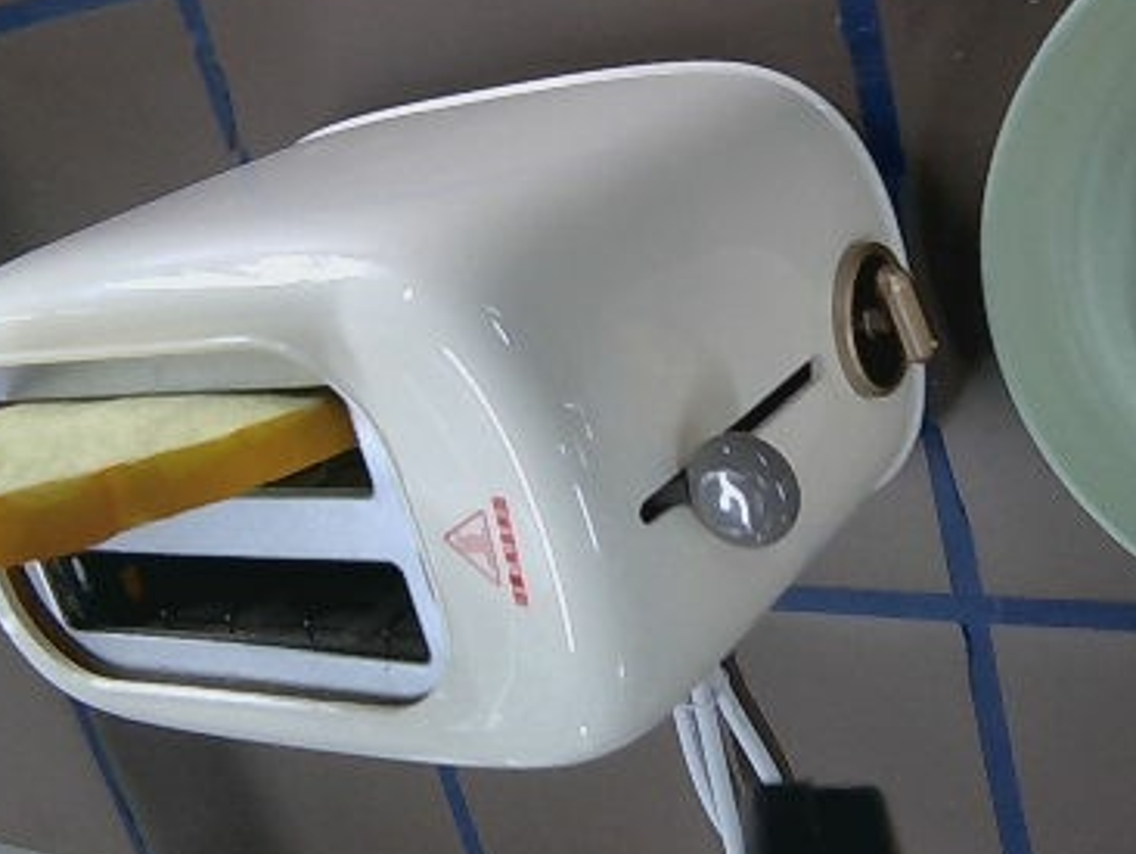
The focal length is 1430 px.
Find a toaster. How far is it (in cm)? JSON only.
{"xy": [609, 315], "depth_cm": 31.9}
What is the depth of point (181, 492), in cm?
29.7
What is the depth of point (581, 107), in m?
0.40
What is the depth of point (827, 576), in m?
0.49
